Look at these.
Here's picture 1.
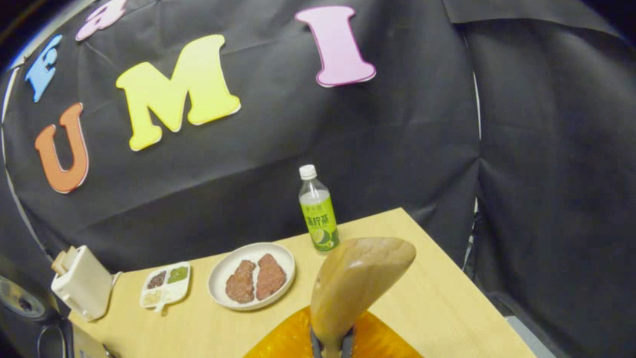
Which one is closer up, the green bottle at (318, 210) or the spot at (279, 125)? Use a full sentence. For the green bottle at (318, 210) versus the spot at (279, 125), closer to the camera is the green bottle at (318, 210).
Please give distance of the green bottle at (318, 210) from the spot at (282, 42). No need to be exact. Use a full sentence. A string stretched from the green bottle at (318, 210) to the spot at (282, 42) would measure 521 millimeters.
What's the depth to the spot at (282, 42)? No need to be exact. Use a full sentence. The spot at (282, 42) appears at a camera distance of 572 millimeters.
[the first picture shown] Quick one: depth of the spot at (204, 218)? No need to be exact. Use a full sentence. Seen from the camera, the spot at (204, 218) lies at a depth of 666 millimeters.
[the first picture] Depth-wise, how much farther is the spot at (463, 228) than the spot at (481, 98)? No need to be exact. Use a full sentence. Relative to the camera, the spot at (463, 228) is deeper than the spot at (481, 98) by 197 millimeters.
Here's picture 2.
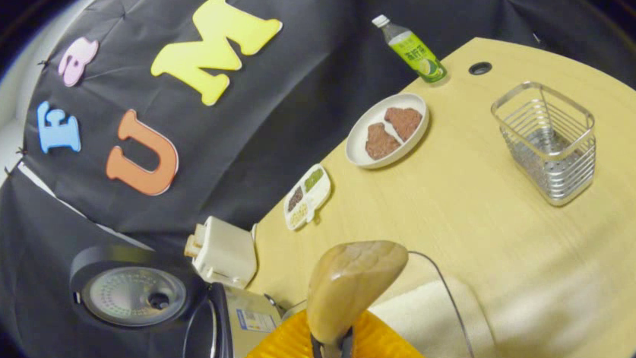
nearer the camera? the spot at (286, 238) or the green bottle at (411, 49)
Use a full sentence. Out of the spot at (286, 238) and the green bottle at (411, 49), closest to the camera is the green bottle at (411, 49).
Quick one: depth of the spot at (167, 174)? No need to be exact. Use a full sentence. Seen from the camera, the spot at (167, 174) lies at a depth of 729 millimeters.
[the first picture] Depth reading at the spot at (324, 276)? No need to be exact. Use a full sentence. The spot at (324, 276) is at a depth of 87 millimeters.
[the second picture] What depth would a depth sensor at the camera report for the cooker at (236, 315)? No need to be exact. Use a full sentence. The cooker at (236, 315) has a depth from the camera of 248 millimeters.
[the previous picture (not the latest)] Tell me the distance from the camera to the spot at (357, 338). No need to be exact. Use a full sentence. The distance between the lens and the spot at (357, 338) is 89 millimeters.
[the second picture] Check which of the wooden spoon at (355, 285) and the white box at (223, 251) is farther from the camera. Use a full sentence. Checking the wooden spoon at (355, 285) against the white box at (223, 251), the farther from the camera turns out to be the white box.
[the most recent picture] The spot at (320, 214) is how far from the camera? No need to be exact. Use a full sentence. The spot at (320, 214) has a depth from the camera of 531 millimeters.
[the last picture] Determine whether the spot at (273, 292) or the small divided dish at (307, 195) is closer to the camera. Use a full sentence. Between the spot at (273, 292) and the small divided dish at (307, 195), the one that comes first in depth is the spot at (273, 292).
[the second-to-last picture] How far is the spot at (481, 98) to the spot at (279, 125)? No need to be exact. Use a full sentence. The segment joining the spot at (481, 98) and the spot at (279, 125) has a length of 671 millimeters.
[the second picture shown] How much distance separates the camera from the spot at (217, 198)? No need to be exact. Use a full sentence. The spot at (217, 198) has a depth from the camera of 806 millimeters.
